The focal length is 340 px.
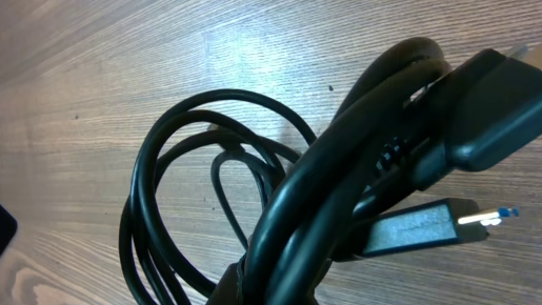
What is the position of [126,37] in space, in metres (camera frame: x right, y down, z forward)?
(-0.152, -0.121, 0.356)

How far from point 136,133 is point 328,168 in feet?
1.110

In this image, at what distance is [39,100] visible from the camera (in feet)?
1.553

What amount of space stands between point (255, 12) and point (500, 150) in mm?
239

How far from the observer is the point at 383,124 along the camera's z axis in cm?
6.8

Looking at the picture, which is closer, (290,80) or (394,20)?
(394,20)

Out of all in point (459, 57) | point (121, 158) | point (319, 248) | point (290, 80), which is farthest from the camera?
point (121, 158)

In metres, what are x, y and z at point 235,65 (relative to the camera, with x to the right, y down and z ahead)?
(-0.030, -0.072, 0.284)

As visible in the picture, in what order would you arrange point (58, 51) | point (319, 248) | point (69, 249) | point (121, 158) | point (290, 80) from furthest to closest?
point (69, 249), point (58, 51), point (121, 158), point (290, 80), point (319, 248)

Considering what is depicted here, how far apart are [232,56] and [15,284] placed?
1.976 ft

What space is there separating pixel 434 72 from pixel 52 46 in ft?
1.644

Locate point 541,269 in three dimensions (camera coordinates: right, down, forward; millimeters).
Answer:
(148, 64, 186)

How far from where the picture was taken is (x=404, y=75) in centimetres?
7.2

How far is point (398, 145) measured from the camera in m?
0.074

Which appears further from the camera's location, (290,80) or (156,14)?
(156,14)

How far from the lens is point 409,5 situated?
0.684 ft

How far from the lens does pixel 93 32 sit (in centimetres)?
38.8

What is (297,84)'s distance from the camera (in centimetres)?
25.5

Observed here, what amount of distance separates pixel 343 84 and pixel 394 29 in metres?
0.046

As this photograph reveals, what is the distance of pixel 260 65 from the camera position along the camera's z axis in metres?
0.270

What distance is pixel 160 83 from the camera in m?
0.334

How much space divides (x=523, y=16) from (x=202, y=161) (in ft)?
0.819
